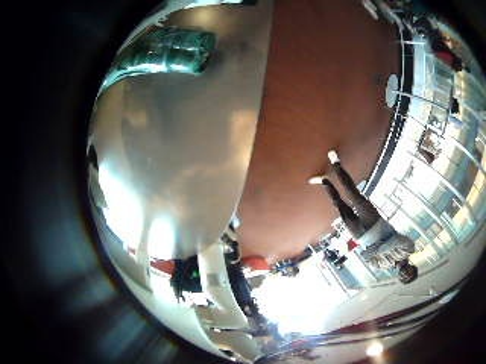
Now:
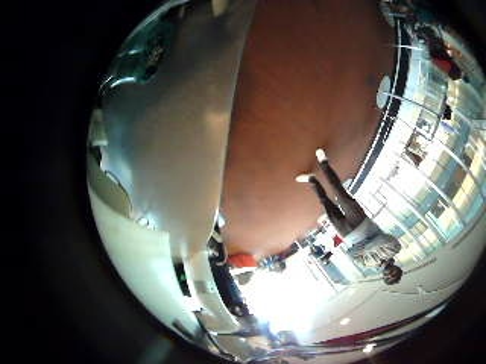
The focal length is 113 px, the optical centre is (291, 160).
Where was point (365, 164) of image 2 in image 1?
[378, 165]
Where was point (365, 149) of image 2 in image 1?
[377, 149]
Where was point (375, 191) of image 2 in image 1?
[390, 193]
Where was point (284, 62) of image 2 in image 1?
[291, 67]
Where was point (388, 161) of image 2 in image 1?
[401, 161]
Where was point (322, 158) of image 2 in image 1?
[335, 159]
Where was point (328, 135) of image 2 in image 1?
[340, 136]
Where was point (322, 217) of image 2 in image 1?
[336, 221]
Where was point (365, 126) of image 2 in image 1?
[376, 126]
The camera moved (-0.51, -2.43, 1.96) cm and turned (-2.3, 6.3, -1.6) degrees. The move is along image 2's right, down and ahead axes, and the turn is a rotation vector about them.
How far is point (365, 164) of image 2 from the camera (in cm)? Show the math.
Same point in image 1: (378, 165)
Lens distortion: too large to triangulate
Depth by eye: about 247.9 cm
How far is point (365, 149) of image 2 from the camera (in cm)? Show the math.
Same point in image 1: (377, 149)
Lens distortion: too large to triangulate
Depth by eye: about 225.8 cm
